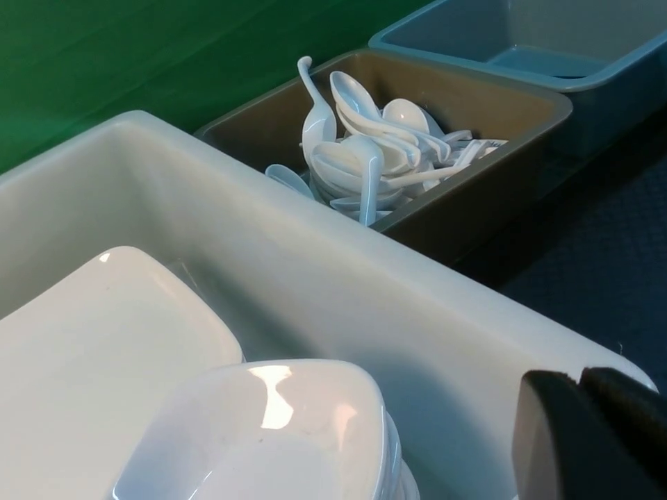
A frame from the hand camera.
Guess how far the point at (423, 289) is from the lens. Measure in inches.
11.0 inches

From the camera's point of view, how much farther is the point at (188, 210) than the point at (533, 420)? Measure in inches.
16.5 inches

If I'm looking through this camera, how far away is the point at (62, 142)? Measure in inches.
22.3 inches

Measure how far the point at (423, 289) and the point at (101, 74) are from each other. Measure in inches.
16.4 inches

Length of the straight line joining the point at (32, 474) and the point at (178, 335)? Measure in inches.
4.9 inches

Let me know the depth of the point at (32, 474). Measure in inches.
15.1 inches

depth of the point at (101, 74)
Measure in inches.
22.3 inches

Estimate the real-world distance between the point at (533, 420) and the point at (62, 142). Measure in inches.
21.7 inches

